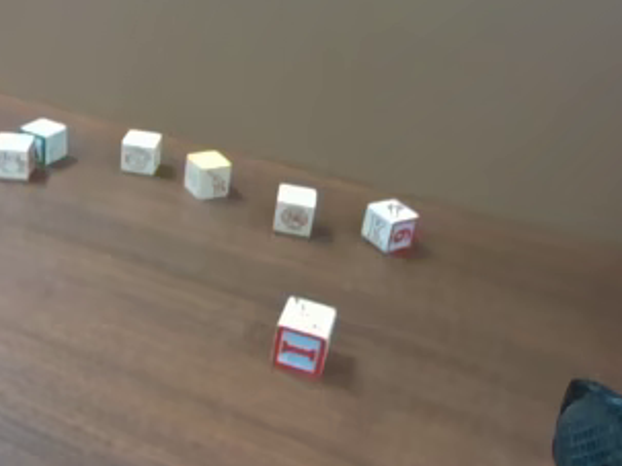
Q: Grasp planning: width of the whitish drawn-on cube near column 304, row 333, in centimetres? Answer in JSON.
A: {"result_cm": 2.9}
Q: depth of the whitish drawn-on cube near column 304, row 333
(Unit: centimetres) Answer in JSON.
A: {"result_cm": 37.5}
